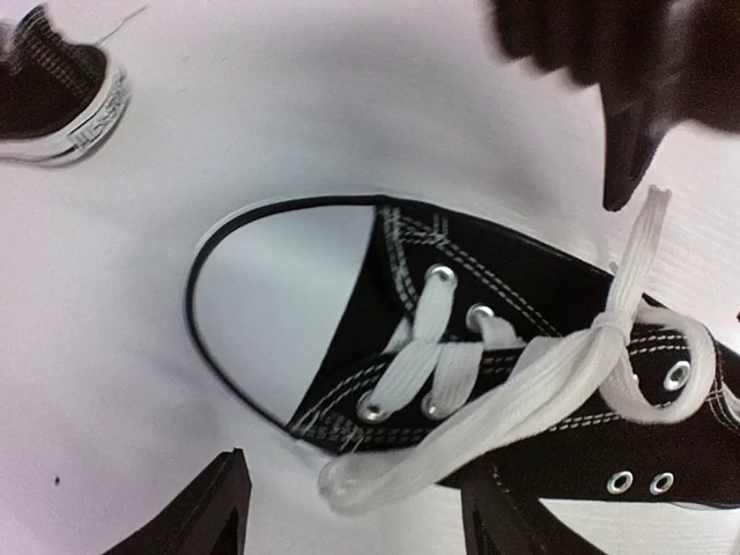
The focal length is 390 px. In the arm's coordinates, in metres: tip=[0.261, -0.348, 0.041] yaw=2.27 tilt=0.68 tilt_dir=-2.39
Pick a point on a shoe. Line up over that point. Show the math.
Shoe: pixel (65, 95)
Going straight down, the gripper lands at: (362, 460)
Error right in the picture ≈ -0.130 m
Error up in the picture ≈ 0.133 m
Picture right, in the arm's axes = (cos(yaw), sin(yaw)) = (cos(2.27), sin(2.27)) = (-0.644, 0.765)
Picture up, in the arm's axes = (-sin(yaw), cos(yaw)) = (-0.765, -0.644)
Move = error right × picture right + error up × picture up = -0.130 × (-0.644, 0.765) + 0.133 × (-0.765, -0.644) = (-0.018, -0.185) m
Goal = tip + move = (0.261, -0.348) + (-0.018, -0.185) = (0.243, -0.533) m
Distance to move = √((-0.018)² + (-0.185)²) = 0.186 m
Lined up already (within 0.02 m)? 0.186 ≥ 0.02, so no
